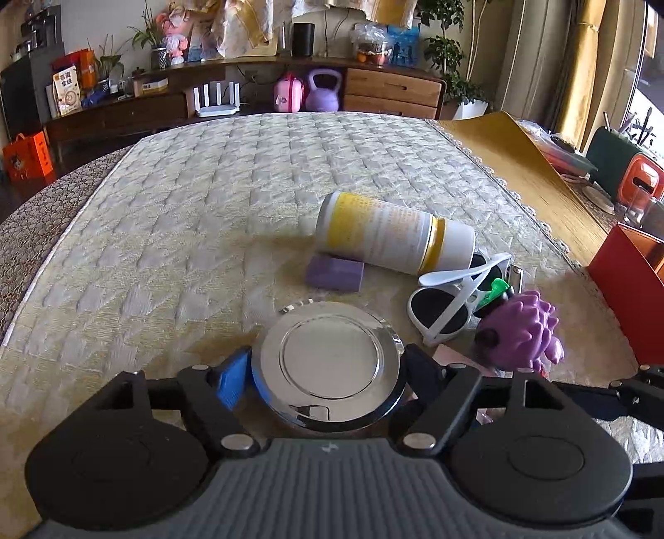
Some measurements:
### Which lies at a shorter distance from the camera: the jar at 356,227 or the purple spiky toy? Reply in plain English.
Checking the jar at 356,227 against the purple spiky toy, the one with less depth is the purple spiky toy.

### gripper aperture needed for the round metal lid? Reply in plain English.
A gripper closing on the round metal lid needs an opening of about 69 millimetres.

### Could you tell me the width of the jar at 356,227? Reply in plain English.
For the jar at 356,227, the width is 43 millimetres.

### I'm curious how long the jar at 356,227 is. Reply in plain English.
The longest measurement of the jar at 356,227 is around 106 millimetres.

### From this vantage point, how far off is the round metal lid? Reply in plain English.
The range from the camera to the round metal lid is 133 millimetres.

